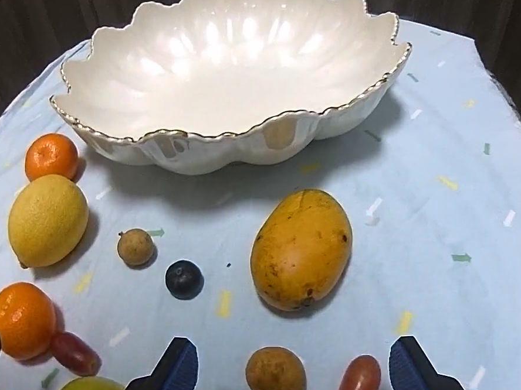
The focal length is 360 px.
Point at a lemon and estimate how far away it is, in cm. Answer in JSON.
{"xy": [47, 219], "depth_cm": 18.1}
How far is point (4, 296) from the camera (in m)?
0.16
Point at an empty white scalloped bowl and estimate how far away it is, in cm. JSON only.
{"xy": [228, 78], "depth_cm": 31.2}
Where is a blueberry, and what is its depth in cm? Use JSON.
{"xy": [184, 279], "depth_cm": 19.1}
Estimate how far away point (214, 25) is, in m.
0.33
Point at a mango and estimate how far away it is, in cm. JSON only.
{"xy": [300, 247], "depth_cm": 17.3}
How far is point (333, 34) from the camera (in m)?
0.30
